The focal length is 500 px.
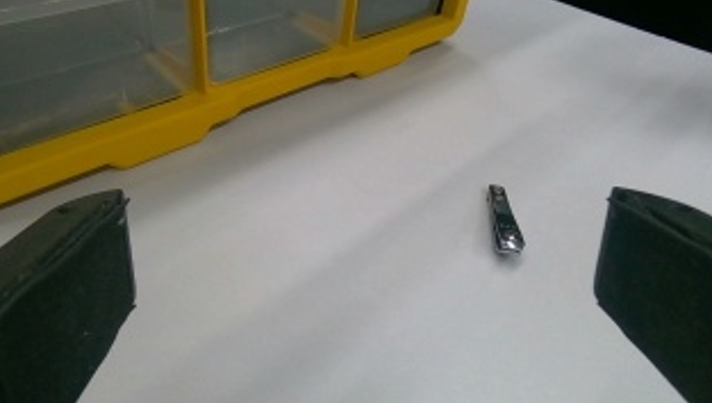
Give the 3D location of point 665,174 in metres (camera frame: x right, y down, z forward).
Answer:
(0.201, -0.018, 0.340)

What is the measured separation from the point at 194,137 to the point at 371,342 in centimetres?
15.8

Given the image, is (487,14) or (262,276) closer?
(262,276)

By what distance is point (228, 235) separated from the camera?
0.240 meters

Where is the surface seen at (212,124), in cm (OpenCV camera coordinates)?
(-8.7, -4.7, 28.9)

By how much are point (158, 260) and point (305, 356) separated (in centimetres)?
8.2

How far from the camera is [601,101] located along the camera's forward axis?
1.323 ft

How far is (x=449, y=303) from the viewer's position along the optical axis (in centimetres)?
23.4

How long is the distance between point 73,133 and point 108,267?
19.4 centimetres

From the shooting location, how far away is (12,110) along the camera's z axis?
8.34 inches

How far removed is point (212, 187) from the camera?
0.263 metres

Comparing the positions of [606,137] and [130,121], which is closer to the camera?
[130,121]

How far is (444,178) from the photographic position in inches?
11.83

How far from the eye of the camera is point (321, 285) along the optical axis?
0.749ft

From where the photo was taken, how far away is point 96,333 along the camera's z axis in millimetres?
78

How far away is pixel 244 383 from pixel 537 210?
191 mm

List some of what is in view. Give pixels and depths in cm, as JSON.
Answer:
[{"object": "organiser", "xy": [112, 53], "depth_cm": 23.2}, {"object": "nail clipper", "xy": [506, 219], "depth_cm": 26.6}]

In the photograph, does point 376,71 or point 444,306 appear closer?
point 444,306
